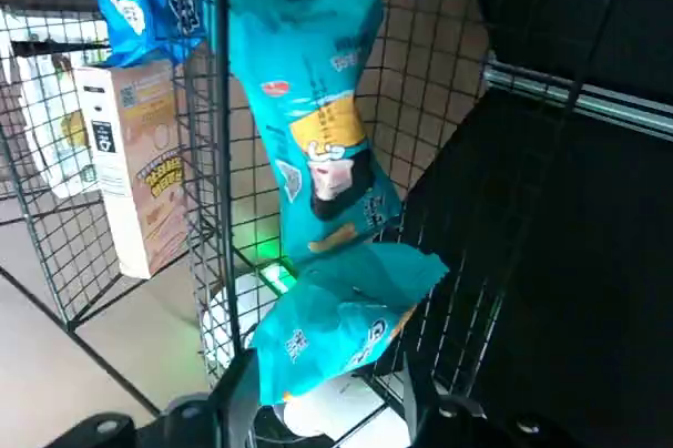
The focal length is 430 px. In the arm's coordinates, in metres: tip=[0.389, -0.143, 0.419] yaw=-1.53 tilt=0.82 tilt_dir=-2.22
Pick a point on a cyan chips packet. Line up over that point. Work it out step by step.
Cyan chips packet: pixel (339, 315)
Where the gripper would land: (141, 160)
Error right in the picture ≈ 0.011 m
Error up in the picture ≈ 0.011 m (as if seen from straight overhead; perspective puts the point's pixel below the landing spot)
Picture right, in the arm's axes = (cos(yaw), sin(yaw)) = (cos(-1.53), sin(-1.53)) = (0.041, -0.999)
Picture up, in the arm's axes = (-sin(yaw), cos(yaw)) = (0.999, 0.041)
Move = error right · picture right + error up · picture up = 0.011 · (0.041, -0.999) + 0.011 · (0.999, 0.041) = (0.011, -0.011) m
New position = tip + move = (0.389, -0.143) + (0.011, -0.011) = (0.400, -0.154) m
Length of the move = √(0.011² + (-0.011)²) = 0.016 m
Lined up before moving (within 0.02 m)? 0.016 < 0.02, so yes
